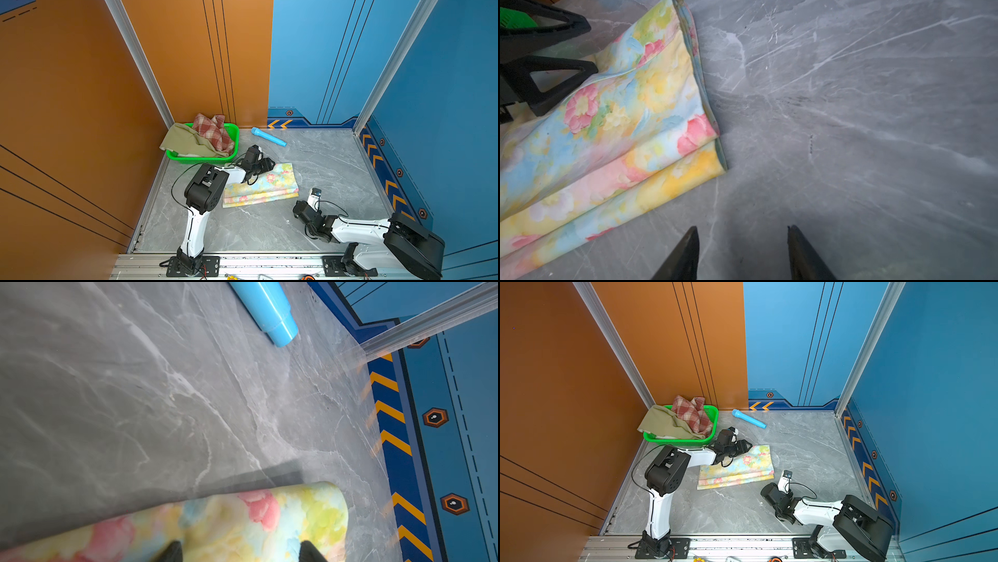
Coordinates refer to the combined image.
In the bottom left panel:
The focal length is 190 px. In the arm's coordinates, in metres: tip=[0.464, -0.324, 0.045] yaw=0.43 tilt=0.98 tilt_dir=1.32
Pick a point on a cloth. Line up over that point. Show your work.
Cloth: pixel (218, 522)
Where the gripper would land: (224, 548)
Offset right in the picture ≈ -0.004 m
Offset up in the picture ≈ 0.014 m
Picture right, in the arm's axes = (cos(yaw), sin(yaw)) = (cos(0.43), sin(0.43)) = (0.909, 0.417)
Picture up, in the arm's axes = (-sin(yaw), cos(yaw)) = (-0.417, 0.909)
Move = offset right × picture right + offset up × picture up = -0.004 × (0.909, 0.417) + 0.014 × (-0.417, 0.909) = (-0.009, 0.011) m
New position = tip + move = (0.464, -0.324) + (-0.009, 0.011) = (0.455, -0.313) m
Length of the move = √((-0.009)² + 0.011²) = 0.014 m
Lined up already (within 0.02 m)? 0.014 < 0.02, so yes
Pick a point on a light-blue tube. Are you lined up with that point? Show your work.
Light-blue tube: pixel (264, 307)
Where the gripper would land: (224, 548)
Offset right in the picture ≈ 0.031 m
Offset up in the picture ≈ 0.167 m
Picture right, in the arm's axes = (cos(yaw), sin(yaw)) = (cos(0.43), sin(0.43)) = (0.909, 0.417)
Picture up, in the arm's axes = (-sin(yaw), cos(yaw)) = (-0.417, 0.909)
Move = offset right × picture right + offset up × picture up = 0.031 × (0.909, 0.417) + 0.167 × (-0.417, 0.909) = (-0.041, 0.165) m
New position = tip + move = (0.464, -0.324) + (-0.041, 0.165) = (0.423, -0.159) m
Length of the move = √((-0.041)² + 0.165²) = 0.170 m
Lined up (within 0.02 m)? 0.170 ≥ 0.02, so no
